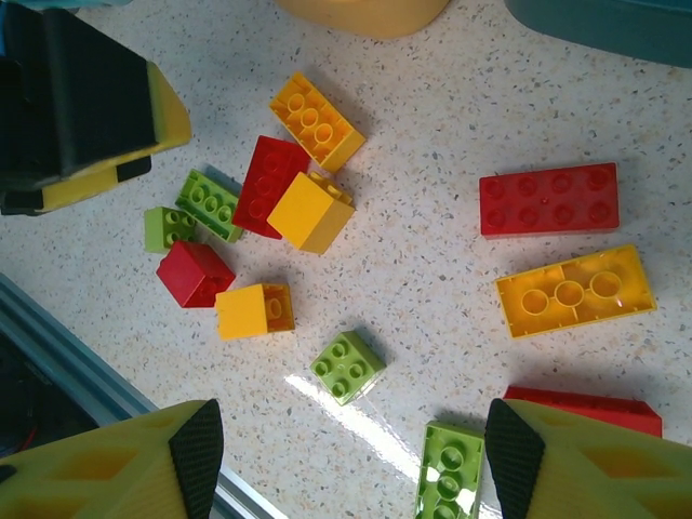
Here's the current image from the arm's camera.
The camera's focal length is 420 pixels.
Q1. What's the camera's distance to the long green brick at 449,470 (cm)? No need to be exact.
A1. 23 cm

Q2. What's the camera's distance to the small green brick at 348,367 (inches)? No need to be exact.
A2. 10 in

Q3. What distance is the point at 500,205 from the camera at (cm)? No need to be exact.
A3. 22 cm

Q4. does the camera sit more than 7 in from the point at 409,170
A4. yes

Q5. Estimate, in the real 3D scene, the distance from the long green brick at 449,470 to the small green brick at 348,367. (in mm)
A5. 78 mm

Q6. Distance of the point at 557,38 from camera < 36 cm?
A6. yes

